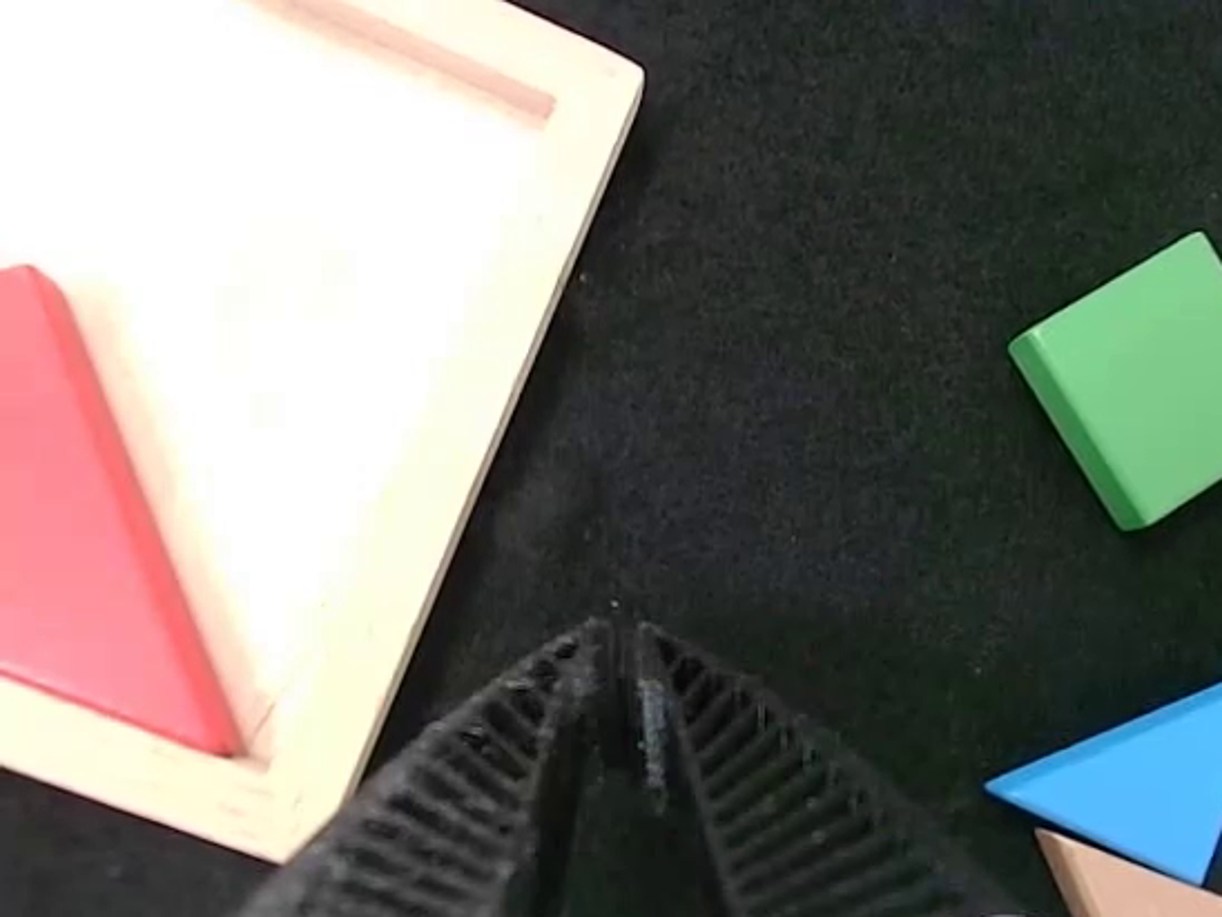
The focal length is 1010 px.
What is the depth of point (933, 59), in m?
0.171
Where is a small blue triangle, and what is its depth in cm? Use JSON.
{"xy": [1147, 790], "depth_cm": 15.2}
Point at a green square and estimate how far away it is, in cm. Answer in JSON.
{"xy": [1162, 380], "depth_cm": 16.0}
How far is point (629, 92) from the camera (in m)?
0.152
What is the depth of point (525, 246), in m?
0.148
